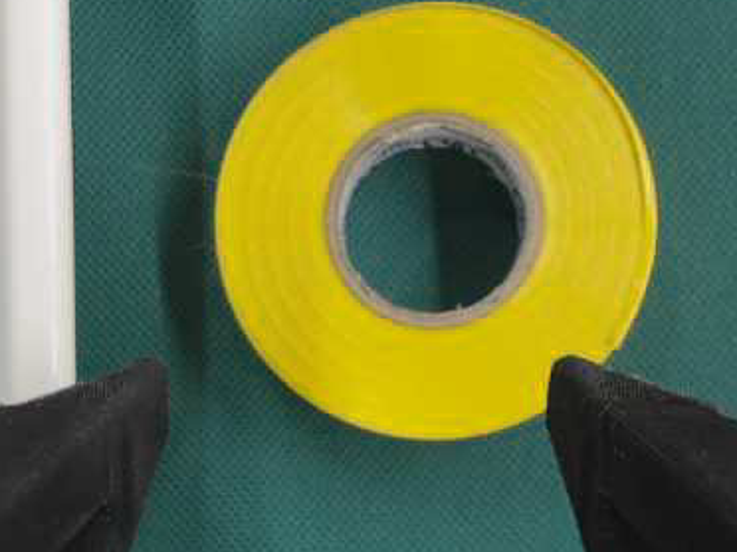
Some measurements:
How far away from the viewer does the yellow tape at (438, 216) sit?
About 230 millimetres from the camera.
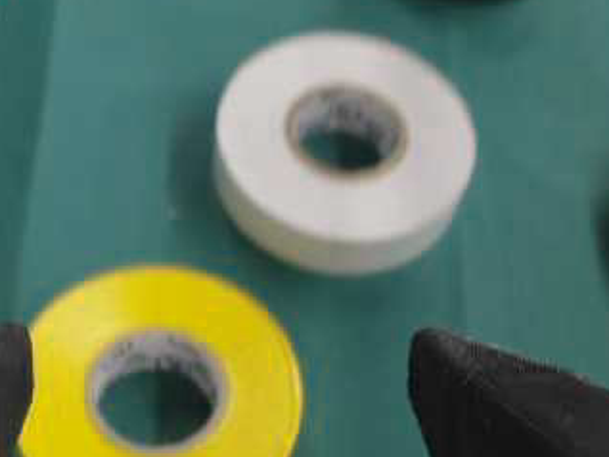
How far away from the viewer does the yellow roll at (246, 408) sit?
About 305 millimetres from the camera.
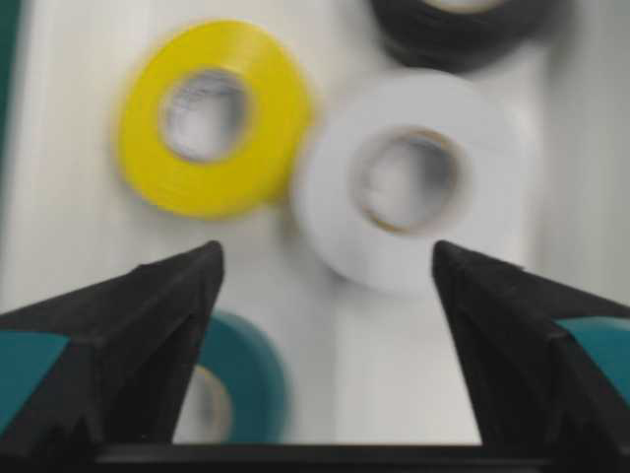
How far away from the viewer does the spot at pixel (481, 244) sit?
About 197 millimetres from the camera.
